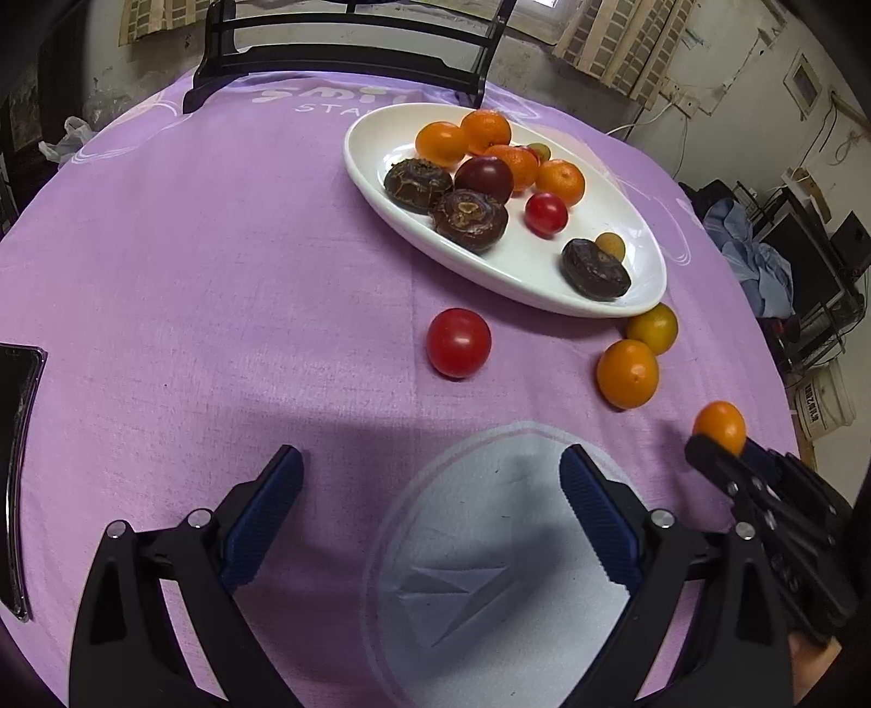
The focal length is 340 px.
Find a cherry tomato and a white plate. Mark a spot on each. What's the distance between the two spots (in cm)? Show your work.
Cherry tomato: pixel (458, 337), depth ≈ 13.6 cm
White plate: pixel (385, 136), depth ≈ 21.6 cm
Gap across the image ≈ 17.0 cm
Depth gap = 21.6 − 13.6 = 8.0 cm
Total distance = √(gap across the image² + depth gap²) = √(17.0² + 8.0²) = 18.8 cm
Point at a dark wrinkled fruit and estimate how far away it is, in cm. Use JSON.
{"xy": [594, 271], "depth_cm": 17.8}
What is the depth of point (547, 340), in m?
0.178
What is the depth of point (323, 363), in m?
0.138
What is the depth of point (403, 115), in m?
0.227
